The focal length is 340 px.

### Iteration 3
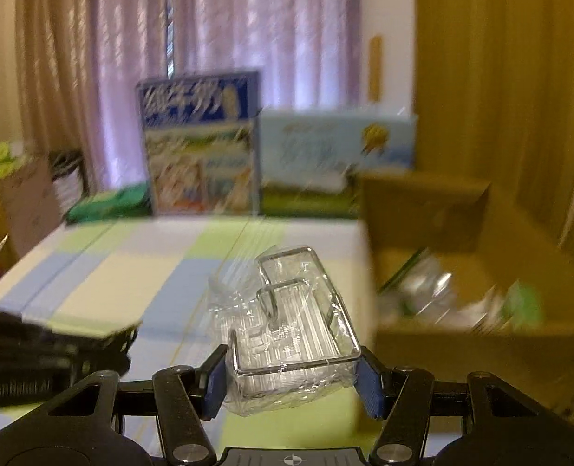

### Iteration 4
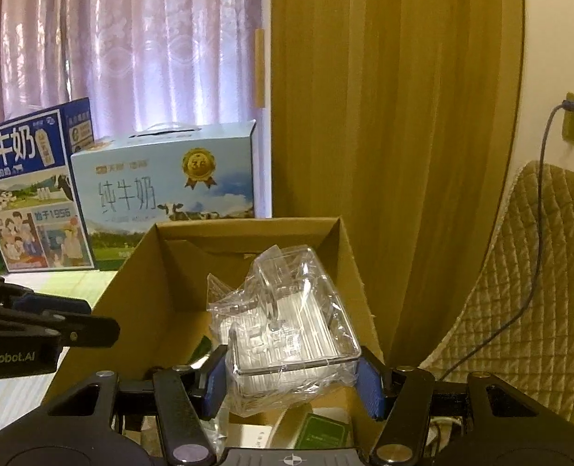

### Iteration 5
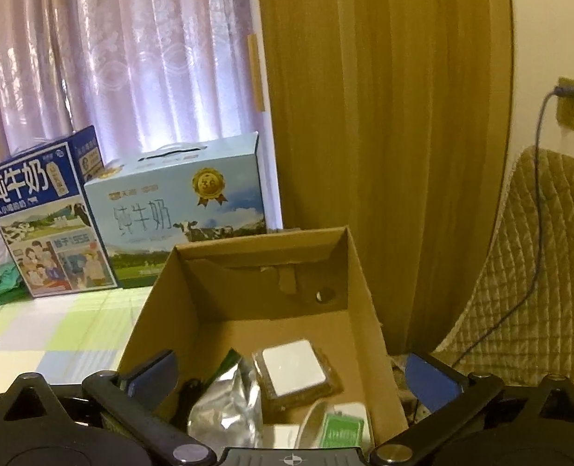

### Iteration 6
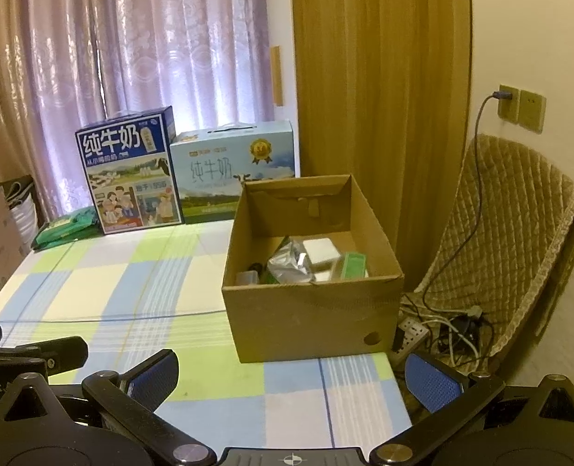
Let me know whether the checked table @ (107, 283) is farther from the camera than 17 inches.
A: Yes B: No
A
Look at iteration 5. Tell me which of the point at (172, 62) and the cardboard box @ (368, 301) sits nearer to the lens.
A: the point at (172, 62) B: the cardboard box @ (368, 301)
B
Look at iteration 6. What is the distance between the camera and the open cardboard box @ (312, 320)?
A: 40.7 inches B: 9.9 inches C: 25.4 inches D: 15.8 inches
D
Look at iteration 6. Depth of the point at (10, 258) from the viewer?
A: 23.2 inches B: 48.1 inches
B
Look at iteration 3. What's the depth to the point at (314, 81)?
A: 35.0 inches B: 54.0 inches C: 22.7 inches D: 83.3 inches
B
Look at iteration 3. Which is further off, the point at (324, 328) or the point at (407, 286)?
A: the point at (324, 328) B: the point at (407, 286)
B
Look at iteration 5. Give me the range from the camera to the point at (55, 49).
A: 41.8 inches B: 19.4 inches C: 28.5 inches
A
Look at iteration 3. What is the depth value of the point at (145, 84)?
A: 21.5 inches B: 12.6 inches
A
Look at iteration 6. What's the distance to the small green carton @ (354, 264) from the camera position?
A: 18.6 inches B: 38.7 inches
A
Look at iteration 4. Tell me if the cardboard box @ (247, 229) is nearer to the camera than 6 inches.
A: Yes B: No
B
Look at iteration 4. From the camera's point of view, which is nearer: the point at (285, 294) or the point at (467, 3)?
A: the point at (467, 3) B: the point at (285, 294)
B
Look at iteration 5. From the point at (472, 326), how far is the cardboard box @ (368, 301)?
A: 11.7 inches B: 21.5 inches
B
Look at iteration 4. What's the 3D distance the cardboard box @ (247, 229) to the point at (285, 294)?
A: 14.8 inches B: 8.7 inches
B
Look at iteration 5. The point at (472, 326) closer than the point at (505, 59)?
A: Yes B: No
B
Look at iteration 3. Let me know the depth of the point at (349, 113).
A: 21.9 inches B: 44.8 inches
A
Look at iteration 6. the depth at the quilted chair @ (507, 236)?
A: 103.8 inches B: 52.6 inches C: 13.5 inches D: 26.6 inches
D
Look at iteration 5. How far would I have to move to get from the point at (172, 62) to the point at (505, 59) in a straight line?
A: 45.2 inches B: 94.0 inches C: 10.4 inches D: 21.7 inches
A
